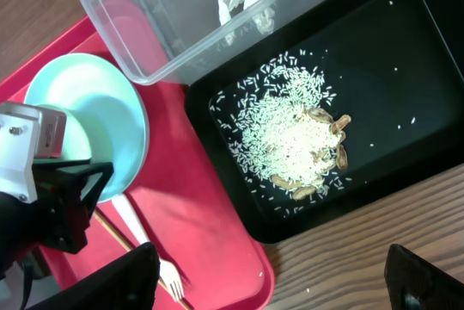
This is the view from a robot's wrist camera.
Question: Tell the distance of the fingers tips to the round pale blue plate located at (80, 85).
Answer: 37 centimetres

